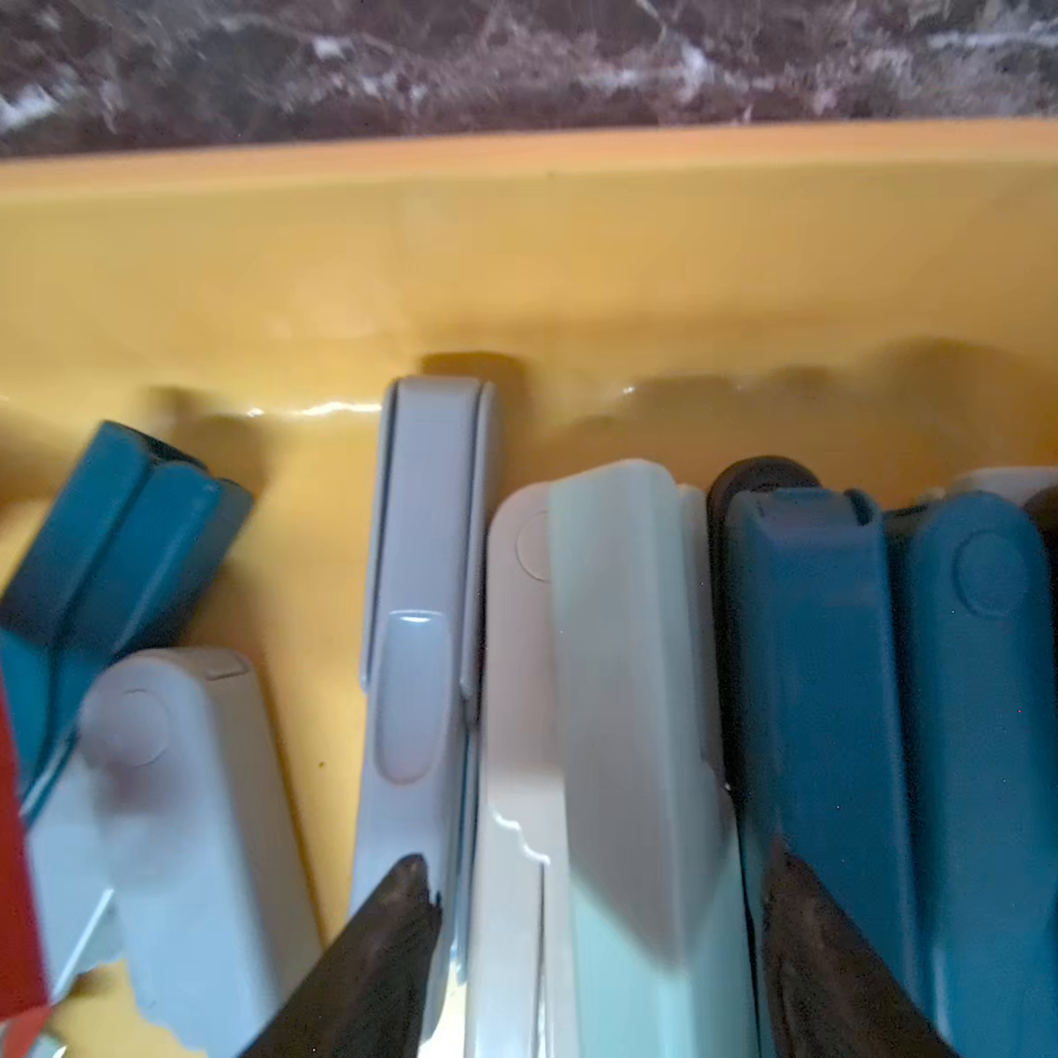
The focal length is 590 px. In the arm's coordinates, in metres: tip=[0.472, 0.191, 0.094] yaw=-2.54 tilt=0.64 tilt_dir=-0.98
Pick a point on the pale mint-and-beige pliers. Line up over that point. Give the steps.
Pale mint-and-beige pliers: at (616, 642)
Spot straight below the gripper: (594, 842)
Error right in the image ≈ 0.004 m
Error up in the image ≈ 0.036 m
Image right, in the arm's axes = (cos(yaw), sin(yaw)) = (cos(-2.54), sin(-2.54)) = (-0.824, -0.566)
Image up, in the arm's axes = (-sin(yaw), cos(yaw)) = (0.566, -0.824)
Move = error right × image right + error up × image up = 0.004 × (-0.824, -0.566) + 0.036 × (0.566, -0.824) = (0.017, -0.032) m
Goal = tip + move = (0.472, 0.191) + (0.017, -0.032) = (0.489, 0.159) m
Length of the move = √(0.017² + (-0.032)²) = 0.036 m
Lined up before moving (within 0.02 m)? 0.036 ≥ 0.02, so no
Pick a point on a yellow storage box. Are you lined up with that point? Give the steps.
Yellow storage box: at (579, 257)
Spot straight below the gripper: (594, 842)
Error right in the image ≈ -0.003 m
Error up in the image ≈ 0.114 m
Image right, in the arm's axes = (cos(yaw), sin(yaw)) = (cos(-2.54), sin(-2.54)) = (-0.824, -0.566)
Image up, in the arm's axes = (-sin(yaw), cos(yaw)) = (0.566, -0.824)
Move = error right × image right + error up × image up = -0.003 × (-0.824, -0.566) + 0.114 × (0.566, -0.824) = (0.067, -0.092) m
Goal = tip + move = (0.472, 0.191) + (0.067, -0.092) = (0.539, 0.099) m
Length of the move = √(0.067² + (-0.092)²) = 0.114 m
Lined up (within 0.02 m)? 0.114 ≥ 0.02, so no
